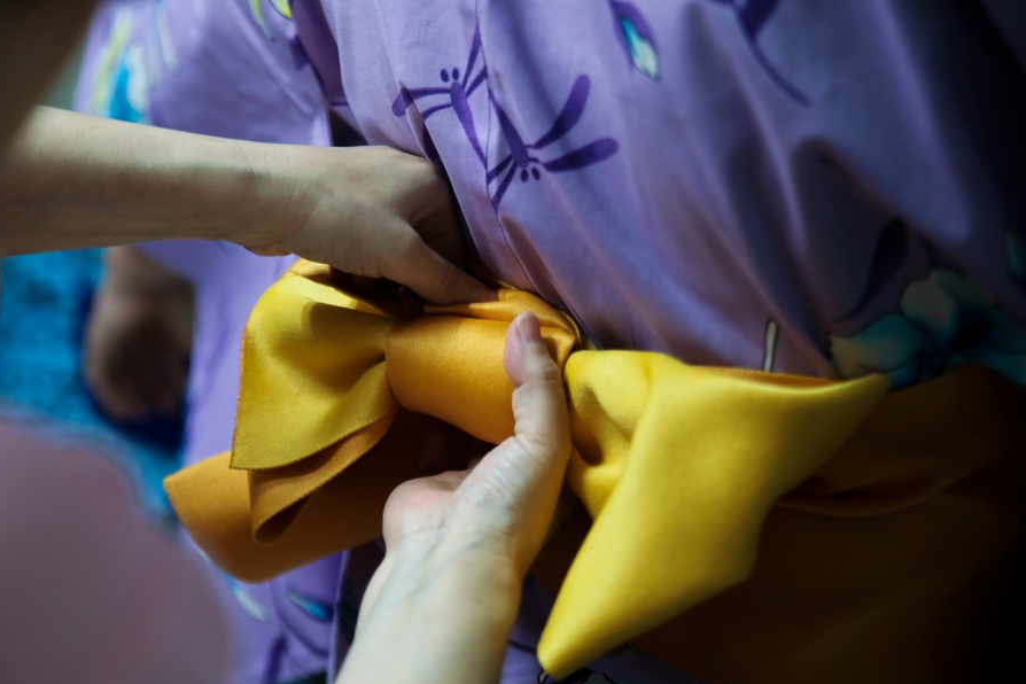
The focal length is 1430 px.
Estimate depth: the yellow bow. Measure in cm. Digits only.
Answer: 66.5
